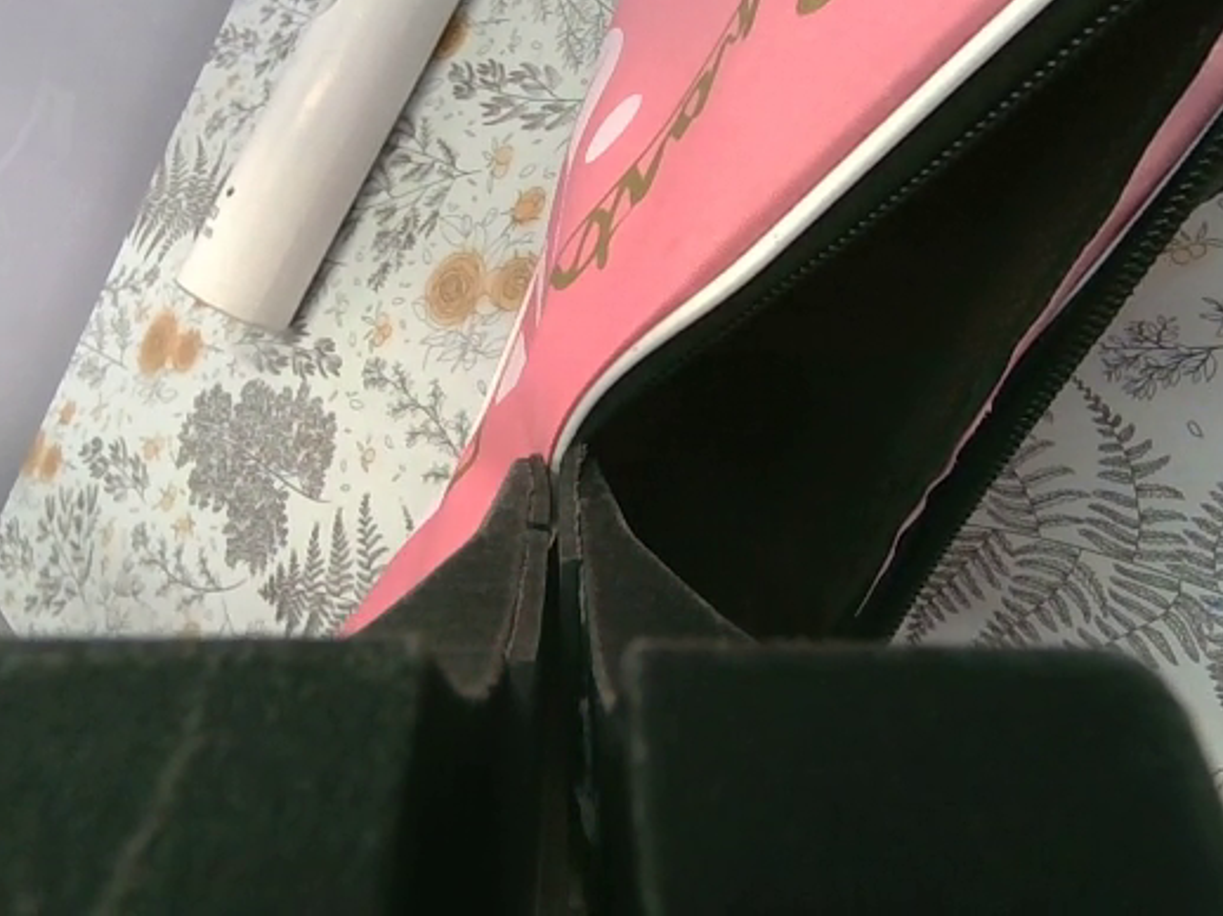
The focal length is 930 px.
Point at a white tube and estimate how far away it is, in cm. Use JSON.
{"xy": [355, 67], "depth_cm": 48.7}
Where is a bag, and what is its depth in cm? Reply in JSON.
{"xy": [947, 41], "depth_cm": 10.2}
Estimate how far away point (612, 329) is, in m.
0.14
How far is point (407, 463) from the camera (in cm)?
44.4
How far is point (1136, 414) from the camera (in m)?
0.27
